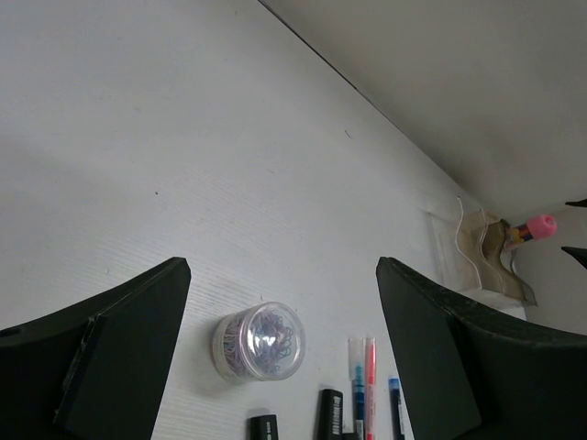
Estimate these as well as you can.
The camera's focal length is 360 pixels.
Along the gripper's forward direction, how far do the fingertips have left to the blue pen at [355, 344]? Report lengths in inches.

2.6 in

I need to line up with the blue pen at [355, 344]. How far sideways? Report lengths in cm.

Right by 7.3 cm

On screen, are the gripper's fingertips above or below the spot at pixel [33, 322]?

Above

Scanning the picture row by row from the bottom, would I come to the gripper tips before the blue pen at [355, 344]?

No

